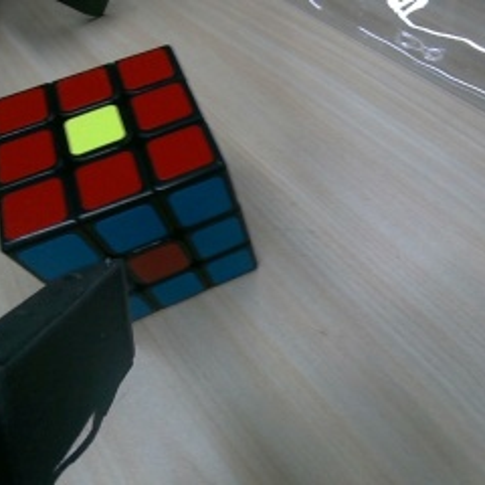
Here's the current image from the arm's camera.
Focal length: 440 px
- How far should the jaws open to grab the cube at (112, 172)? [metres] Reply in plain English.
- The cube at (112, 172) is roughly 0.055 m across.
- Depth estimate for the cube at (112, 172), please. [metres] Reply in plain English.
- The camera is separated from the cube at (112, 172) by 0.111 m.
